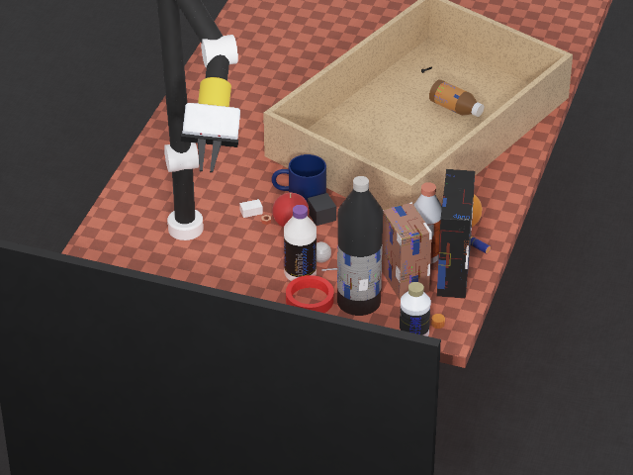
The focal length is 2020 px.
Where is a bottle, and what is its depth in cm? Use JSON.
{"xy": [455, 99], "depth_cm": 452.8}
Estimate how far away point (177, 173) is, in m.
4.13
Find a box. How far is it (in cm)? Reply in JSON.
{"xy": [406, 248], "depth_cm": 400.7}
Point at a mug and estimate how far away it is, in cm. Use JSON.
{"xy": [304, 176], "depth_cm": 436.0}
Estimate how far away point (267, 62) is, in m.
4.72
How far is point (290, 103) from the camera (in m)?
4.42
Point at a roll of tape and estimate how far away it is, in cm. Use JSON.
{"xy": [311, 283], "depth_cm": 411.3}
